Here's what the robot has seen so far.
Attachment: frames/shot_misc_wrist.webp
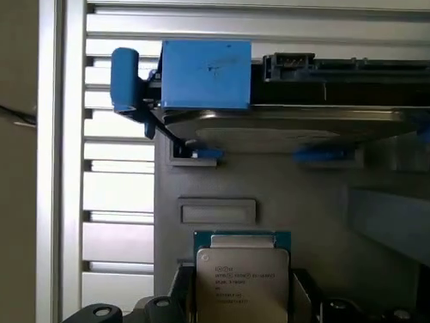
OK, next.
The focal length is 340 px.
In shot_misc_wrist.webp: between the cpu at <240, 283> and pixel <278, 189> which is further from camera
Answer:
pixel <278, 189>
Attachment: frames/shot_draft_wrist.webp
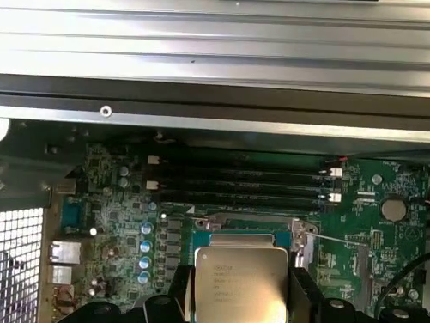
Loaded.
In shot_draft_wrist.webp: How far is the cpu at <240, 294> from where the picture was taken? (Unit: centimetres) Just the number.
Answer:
14
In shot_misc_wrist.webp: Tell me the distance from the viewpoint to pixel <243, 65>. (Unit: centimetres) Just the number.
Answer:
10
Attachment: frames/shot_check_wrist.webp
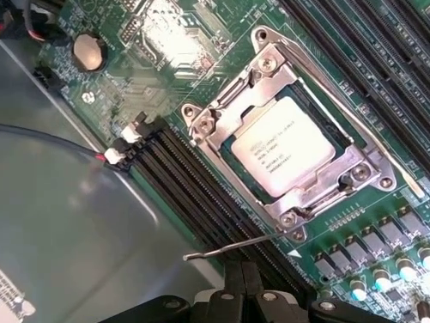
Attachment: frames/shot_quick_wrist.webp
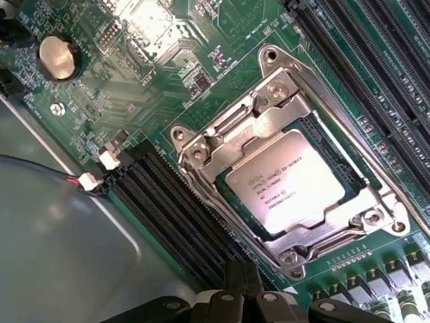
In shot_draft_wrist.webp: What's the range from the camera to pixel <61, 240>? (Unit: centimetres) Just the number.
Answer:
26
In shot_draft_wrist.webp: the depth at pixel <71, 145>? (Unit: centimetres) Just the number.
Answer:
23
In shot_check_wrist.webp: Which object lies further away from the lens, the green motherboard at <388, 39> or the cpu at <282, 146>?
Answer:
cpu
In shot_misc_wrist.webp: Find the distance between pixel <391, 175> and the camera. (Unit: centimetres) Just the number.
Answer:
24
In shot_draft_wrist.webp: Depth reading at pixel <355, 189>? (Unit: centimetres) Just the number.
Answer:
29
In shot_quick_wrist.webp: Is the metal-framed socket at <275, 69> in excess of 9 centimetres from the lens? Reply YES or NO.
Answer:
YES
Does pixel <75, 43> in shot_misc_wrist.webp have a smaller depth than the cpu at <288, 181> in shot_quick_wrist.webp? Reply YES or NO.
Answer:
NO
